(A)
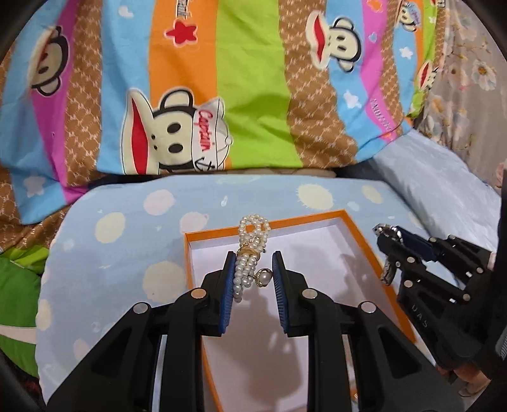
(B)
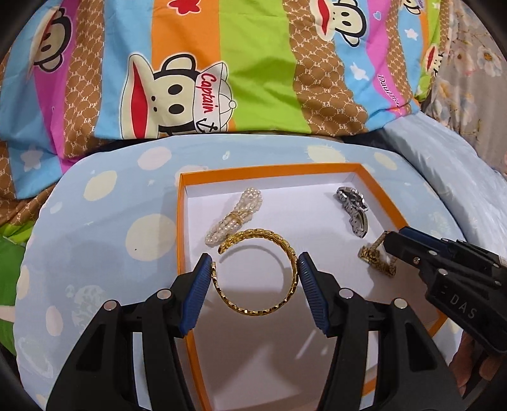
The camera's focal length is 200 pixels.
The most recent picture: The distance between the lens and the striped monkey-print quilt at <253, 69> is 0.300 m.
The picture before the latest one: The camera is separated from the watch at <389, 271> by 0.139 m.
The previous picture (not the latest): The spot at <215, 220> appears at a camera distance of 0.247 m.
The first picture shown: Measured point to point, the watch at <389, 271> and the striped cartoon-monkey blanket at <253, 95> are 0.357 m apart.
